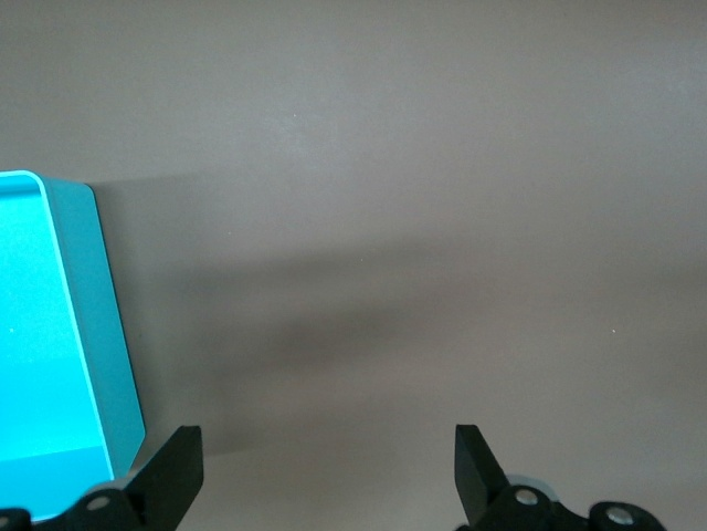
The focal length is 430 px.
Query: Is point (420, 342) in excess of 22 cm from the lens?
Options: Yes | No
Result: Yes
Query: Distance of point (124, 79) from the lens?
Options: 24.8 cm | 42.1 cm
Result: 42.1 cm
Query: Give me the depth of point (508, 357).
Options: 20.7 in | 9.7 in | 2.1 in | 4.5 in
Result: 20.7 in
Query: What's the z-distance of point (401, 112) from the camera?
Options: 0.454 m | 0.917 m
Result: 0.454 m
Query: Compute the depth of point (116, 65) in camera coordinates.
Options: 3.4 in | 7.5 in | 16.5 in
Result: 16.5 in
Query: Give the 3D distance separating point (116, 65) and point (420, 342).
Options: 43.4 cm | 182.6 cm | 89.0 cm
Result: 43.4 cm
